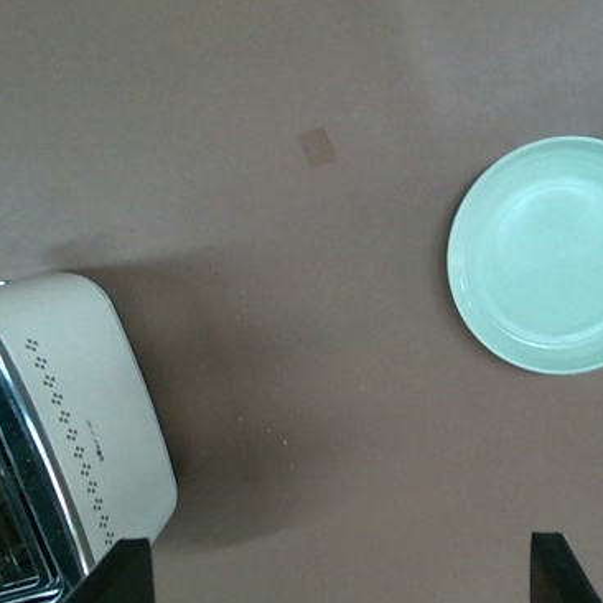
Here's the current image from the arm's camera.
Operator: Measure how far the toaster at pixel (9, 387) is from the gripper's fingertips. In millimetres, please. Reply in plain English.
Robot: The distance from the fingertips to the toaster at pixel (9, 387) is 318 mm.
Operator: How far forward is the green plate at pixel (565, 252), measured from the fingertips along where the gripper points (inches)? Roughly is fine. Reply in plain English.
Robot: For the fingertips to be even with the green plate at pixel (565, 252), the arm must advance 16 in.
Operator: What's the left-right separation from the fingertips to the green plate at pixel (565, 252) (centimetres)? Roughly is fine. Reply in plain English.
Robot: For the fingers to line up with the green plate at pixel (565, 252), the hand should shift 16 cm right.
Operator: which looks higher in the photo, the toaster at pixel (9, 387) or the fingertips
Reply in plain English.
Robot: In the photo, the toaster at pixel (9, 387) appears higher than the fingertips.
